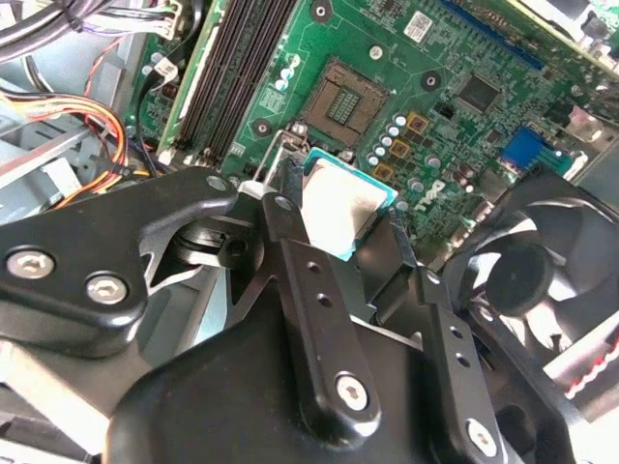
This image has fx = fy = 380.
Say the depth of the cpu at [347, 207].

0.149 meters

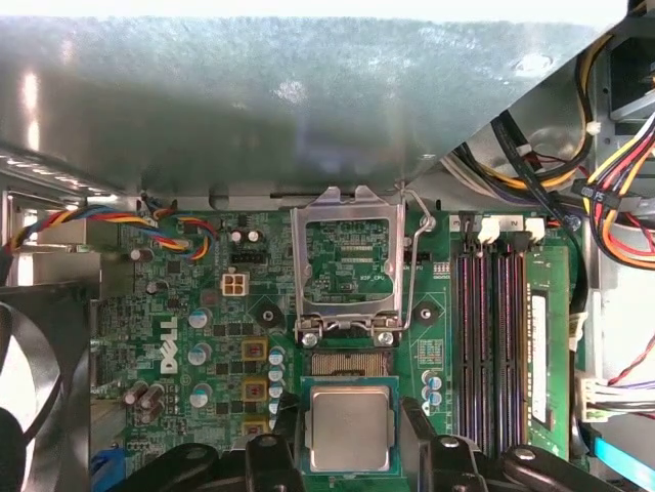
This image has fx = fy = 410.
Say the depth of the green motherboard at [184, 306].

0.191 meters

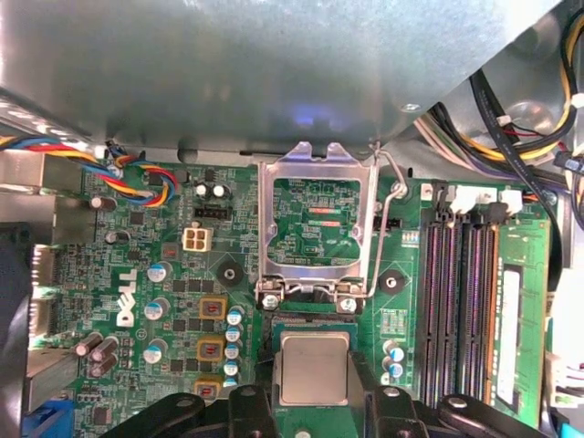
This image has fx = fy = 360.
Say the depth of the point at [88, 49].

0.079 meters

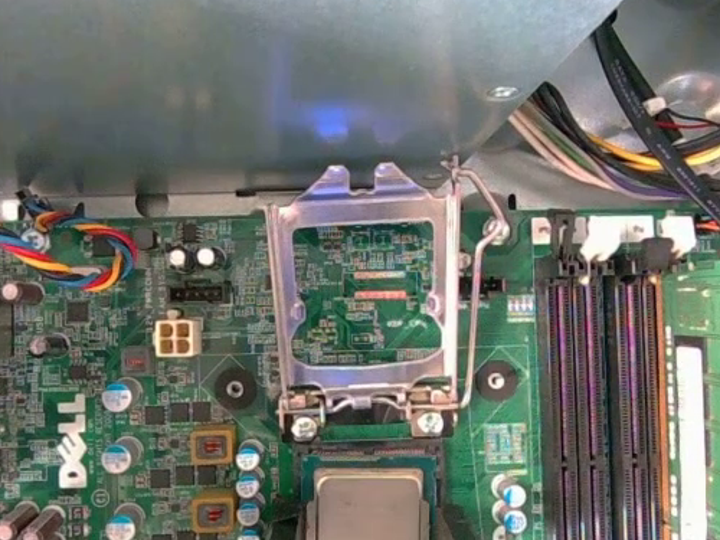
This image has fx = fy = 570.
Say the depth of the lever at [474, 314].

0.156 meters

